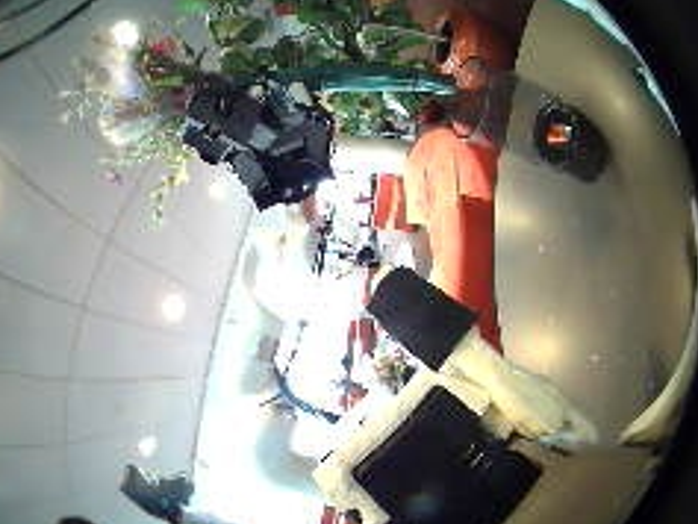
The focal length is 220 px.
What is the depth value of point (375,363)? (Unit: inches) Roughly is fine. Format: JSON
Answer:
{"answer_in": 48}
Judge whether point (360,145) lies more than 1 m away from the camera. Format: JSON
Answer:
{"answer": true}
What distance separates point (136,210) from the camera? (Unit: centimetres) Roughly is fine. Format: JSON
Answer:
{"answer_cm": 131}
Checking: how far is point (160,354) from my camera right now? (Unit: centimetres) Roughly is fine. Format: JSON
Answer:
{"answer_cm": 166}
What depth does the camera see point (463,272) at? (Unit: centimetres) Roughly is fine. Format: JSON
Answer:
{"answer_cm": 92}
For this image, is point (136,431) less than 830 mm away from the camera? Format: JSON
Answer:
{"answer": false}
